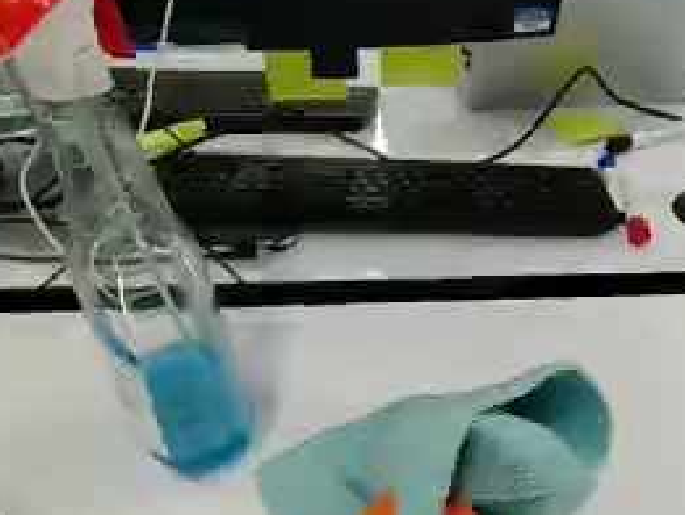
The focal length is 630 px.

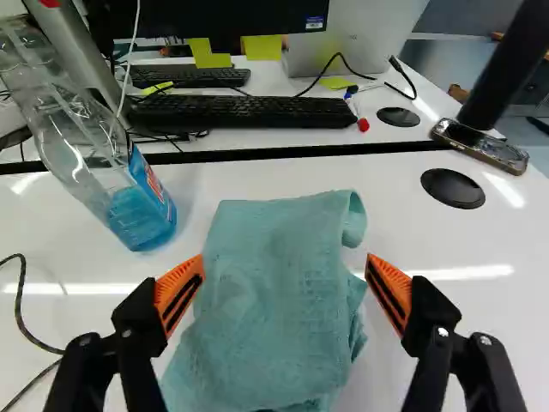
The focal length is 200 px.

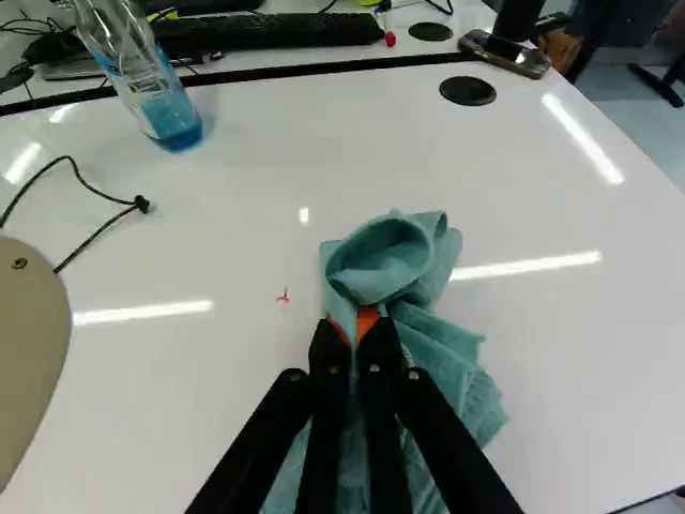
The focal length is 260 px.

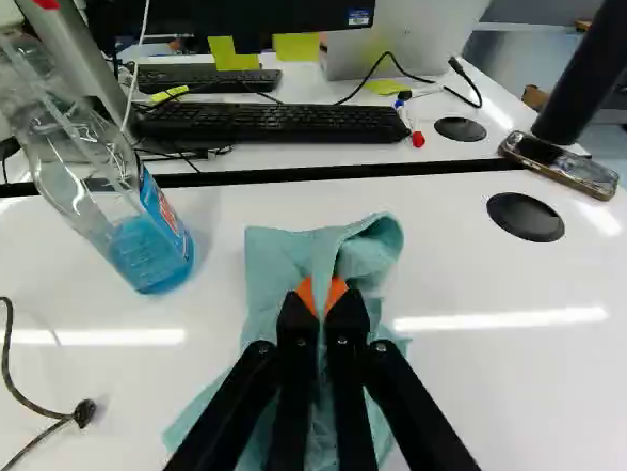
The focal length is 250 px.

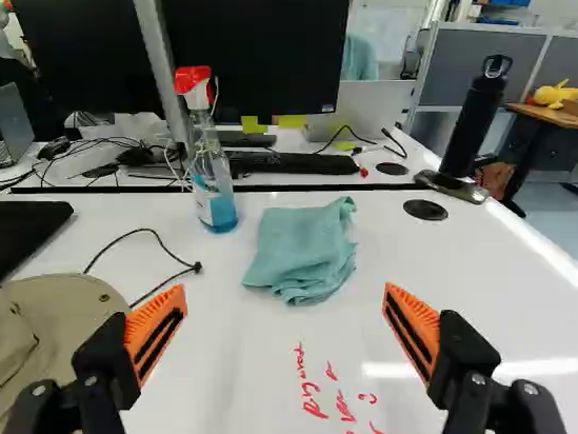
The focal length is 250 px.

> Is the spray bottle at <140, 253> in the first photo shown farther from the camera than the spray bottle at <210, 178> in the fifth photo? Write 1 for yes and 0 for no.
0
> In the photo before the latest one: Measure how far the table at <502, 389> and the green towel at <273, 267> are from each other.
21.3 cm
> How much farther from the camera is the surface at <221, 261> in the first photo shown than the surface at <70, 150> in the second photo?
41.5 cm
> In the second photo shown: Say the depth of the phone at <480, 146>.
36.8 cm
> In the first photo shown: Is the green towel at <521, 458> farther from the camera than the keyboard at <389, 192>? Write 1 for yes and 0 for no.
0
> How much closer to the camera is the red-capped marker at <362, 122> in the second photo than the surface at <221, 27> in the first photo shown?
16.8 cm
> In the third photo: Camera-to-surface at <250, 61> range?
45.6 cm
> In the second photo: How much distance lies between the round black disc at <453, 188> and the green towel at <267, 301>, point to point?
33.1 cm
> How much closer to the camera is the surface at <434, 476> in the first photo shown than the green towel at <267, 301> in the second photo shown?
2.9 cm
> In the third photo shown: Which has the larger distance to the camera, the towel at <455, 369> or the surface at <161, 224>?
the surface at <161, 224>
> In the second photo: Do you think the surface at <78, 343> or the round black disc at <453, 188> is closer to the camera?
the surface at <78, 343>
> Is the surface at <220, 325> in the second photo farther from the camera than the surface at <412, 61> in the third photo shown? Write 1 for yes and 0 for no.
0
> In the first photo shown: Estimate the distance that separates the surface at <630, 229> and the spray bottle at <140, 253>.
43.2 cm
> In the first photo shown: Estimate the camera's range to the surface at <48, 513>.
36.4 cm
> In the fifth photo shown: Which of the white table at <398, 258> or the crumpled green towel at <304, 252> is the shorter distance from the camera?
the crumpled green towel
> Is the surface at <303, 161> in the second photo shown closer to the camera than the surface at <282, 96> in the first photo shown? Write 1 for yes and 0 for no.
1
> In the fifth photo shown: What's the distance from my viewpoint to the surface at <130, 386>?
11.1 cm
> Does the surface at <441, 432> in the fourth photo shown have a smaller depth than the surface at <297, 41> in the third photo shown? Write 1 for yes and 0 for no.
1
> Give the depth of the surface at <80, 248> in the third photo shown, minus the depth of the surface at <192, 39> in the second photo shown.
-11.0 cm
